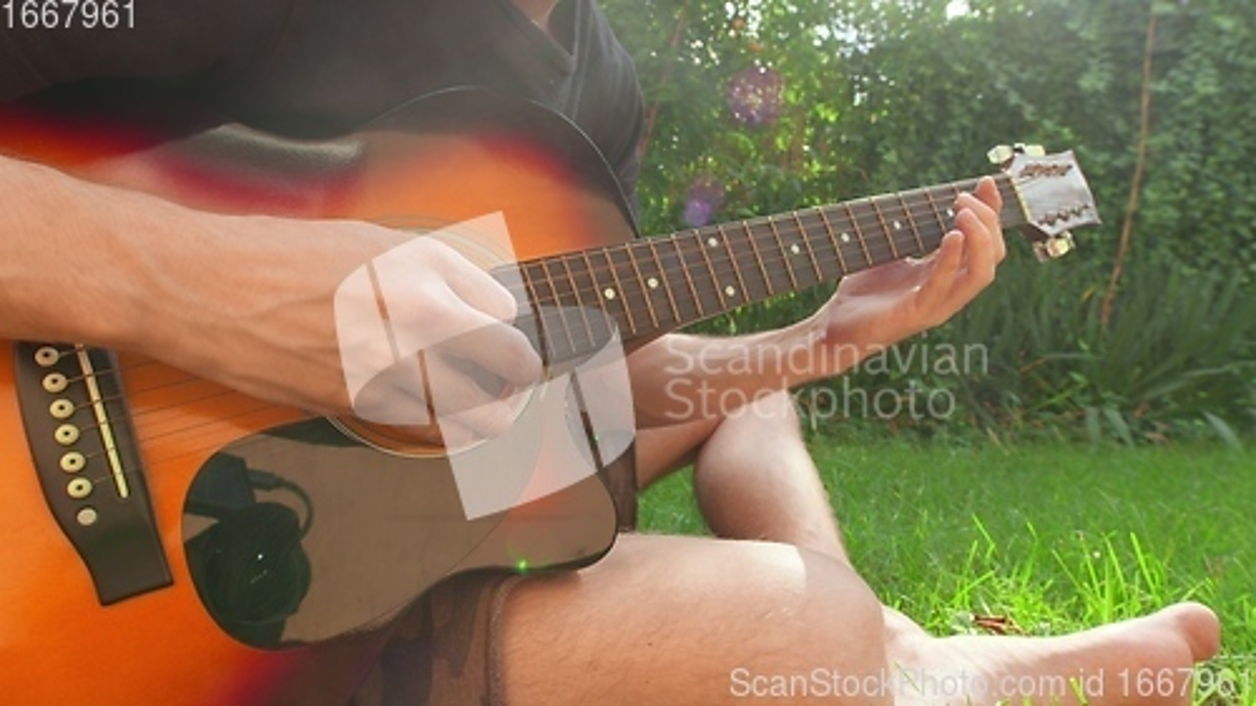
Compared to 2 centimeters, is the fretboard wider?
yes

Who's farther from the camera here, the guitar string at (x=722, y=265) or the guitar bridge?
the guitar string

